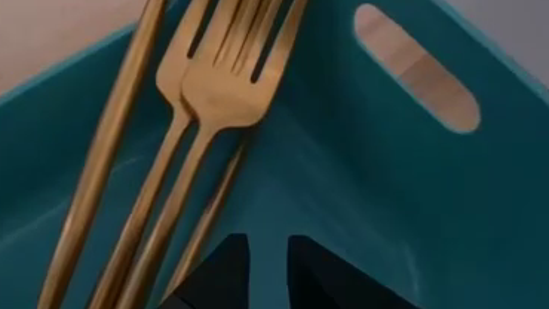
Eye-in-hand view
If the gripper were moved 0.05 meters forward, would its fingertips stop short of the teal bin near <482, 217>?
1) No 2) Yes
1) No
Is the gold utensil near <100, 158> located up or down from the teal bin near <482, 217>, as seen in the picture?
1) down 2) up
2) up
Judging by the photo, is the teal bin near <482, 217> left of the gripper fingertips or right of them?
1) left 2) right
2) right
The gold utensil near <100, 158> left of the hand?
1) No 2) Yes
2) Yes
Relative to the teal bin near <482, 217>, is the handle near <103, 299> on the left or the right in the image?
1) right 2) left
2) left
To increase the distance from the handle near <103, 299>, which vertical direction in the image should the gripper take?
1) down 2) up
2) up
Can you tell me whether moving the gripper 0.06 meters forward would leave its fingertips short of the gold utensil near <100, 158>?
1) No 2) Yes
1) No
